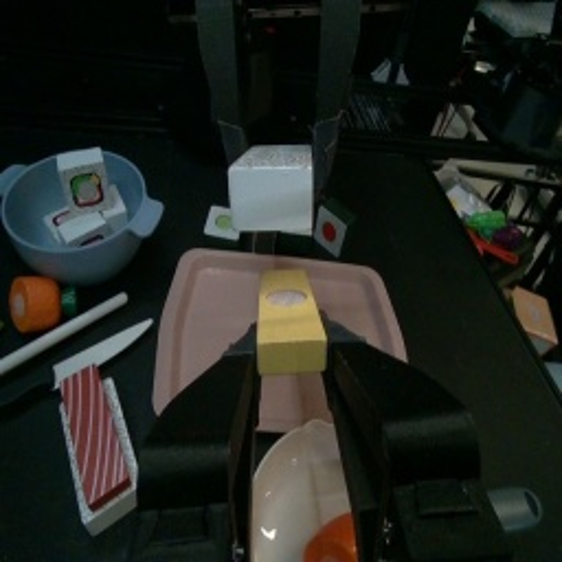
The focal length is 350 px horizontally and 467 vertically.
Q1. Along the viewing direction, how far away is point (x=295, y=440), in meters?
A1. 0.256 meters

